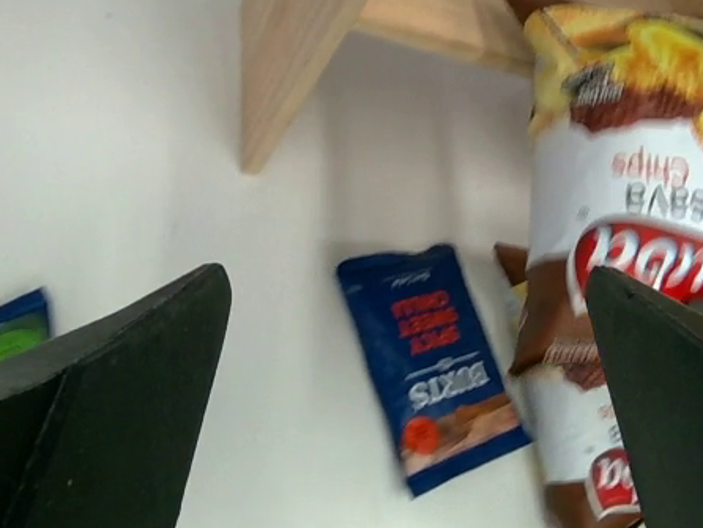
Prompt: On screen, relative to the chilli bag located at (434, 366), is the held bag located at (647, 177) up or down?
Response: Up

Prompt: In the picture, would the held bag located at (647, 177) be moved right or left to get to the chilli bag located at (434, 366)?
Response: Left

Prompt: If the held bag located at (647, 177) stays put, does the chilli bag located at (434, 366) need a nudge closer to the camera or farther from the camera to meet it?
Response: Closer

